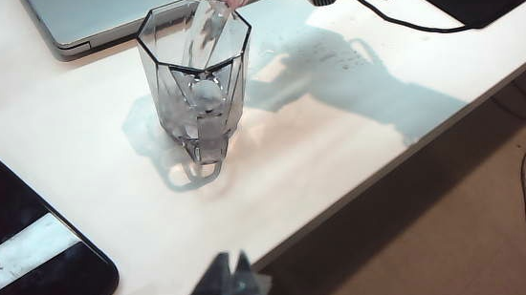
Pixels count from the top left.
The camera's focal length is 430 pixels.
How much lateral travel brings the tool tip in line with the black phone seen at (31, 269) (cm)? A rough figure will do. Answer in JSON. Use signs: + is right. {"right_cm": -15}
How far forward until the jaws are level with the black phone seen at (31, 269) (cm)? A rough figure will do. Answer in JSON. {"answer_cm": 12}
